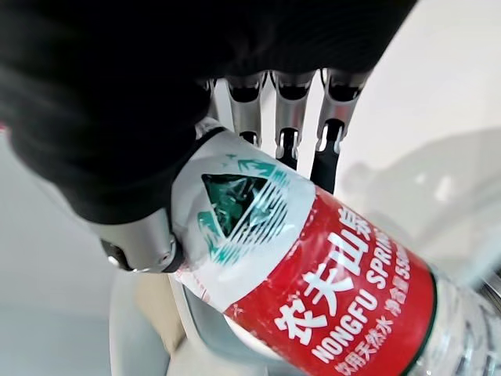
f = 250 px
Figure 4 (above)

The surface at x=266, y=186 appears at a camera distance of 3.3 in.
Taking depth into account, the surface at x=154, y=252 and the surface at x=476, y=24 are 12.2 in apart.
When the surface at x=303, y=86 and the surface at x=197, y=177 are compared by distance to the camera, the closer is the surface at x=197, y=177.
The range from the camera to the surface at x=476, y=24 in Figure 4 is 8.1 in.
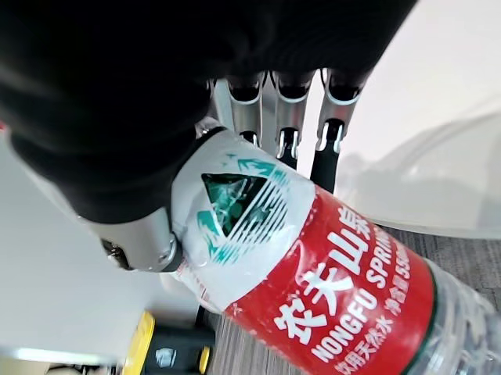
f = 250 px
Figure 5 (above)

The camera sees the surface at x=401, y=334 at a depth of 2.9 in.
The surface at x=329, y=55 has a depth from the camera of 2.4 in.
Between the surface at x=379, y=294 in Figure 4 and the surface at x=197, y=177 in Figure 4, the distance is 2.7 in.
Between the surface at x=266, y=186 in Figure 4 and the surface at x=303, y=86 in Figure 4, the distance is 2.2 in.
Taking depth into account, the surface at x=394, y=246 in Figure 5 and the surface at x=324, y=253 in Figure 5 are 1.0 in apart.
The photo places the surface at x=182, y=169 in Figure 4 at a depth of 3.3 in.
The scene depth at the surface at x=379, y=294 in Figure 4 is 3.1 in.
